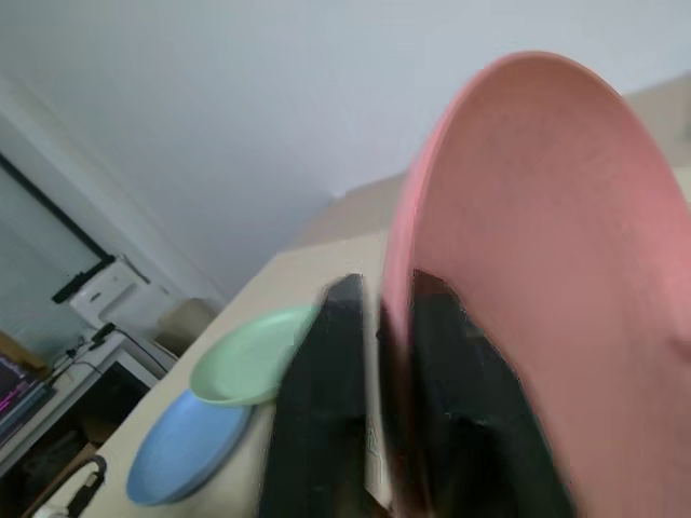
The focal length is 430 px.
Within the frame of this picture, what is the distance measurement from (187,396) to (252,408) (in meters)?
0.143

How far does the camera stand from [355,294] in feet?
0.257

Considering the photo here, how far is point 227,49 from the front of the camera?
842 millimetres

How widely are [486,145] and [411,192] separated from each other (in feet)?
0.198

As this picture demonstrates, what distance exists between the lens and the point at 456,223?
0.119 m

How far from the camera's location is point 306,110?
854mm

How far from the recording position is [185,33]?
858 mm

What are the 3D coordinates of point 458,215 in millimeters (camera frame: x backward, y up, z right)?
(-120, 12, 33)

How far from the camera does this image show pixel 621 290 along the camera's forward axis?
0.170 meters

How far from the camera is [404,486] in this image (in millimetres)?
70

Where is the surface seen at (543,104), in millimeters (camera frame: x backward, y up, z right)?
(-148, 54, 71)

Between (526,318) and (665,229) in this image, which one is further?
(665,229)

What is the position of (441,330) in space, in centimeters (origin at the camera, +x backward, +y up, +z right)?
(-6.9, -1.2, 1.6)

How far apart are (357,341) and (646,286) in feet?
0.555

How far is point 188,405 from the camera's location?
56.8 cm

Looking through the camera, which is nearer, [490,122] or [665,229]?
[490,122]

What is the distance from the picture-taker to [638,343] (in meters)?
0.165

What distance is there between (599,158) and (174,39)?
3.066 ft

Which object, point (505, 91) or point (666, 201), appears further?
point (666, 201)

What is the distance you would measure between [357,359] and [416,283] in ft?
0.071

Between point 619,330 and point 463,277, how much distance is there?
90 millimetres
